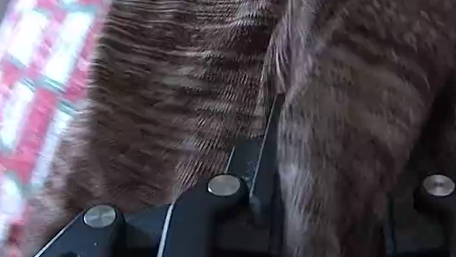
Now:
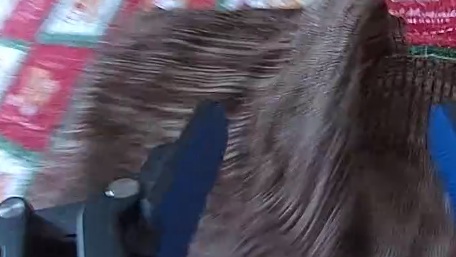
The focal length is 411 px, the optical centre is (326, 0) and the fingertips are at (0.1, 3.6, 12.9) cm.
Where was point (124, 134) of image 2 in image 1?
[143, 89]
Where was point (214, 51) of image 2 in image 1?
out of view
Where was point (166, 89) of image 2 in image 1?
[186, 30]
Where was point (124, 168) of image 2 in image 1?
[145, 130]
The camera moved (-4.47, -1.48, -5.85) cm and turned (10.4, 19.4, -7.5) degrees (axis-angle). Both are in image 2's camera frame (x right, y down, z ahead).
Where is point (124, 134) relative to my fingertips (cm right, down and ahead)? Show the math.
Match in image 1: (143, 89)
Lens distortion: significant, but it mostly cancels in the depth
Without the rotation = (143, 89) rotated by (-10.4, -19.4, 7.5) degrees = (-105, 164)
Disparity in x = -105 - 124 = -229 px
Pixels from centre = -105 - 326 = -431 px
Depth = (focal length · move right - pixels from centre · move ahead) / disparity = (411 · (-4.47) - (-431) · (-5.85)) / (-229) = (-1837.17 - 2521.35) / (-229) = -4358.52 / (-229) = 19.0 cm
Right of the camera ≈ -10.7 cm
Down from the camera ≈ 7.1 cm
Offset = (right, down, depth) - fingertips = (-10.7, 7.1, 19.0) - (0.1, 3.6, 12.9) = (-10.8, 3.5, 6.1) cm
If I closed now, would that point be between the fingertips? no
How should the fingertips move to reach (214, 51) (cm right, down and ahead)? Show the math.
Match in image 1: out of view, so can't triangulate
Depth ≈ 21.0 cm
Right of the camera ≈ -5.9 cm
Down from the camera ≈ 2.7 cm
Offset = (right, down, depth) - fingertips = (-5.9, 2.7, 21.0) - (0.1, 3.6, 12.9) = (-6.0, -0.9, 8.1) cm
If I closed now, would that point be between the fingertips? no
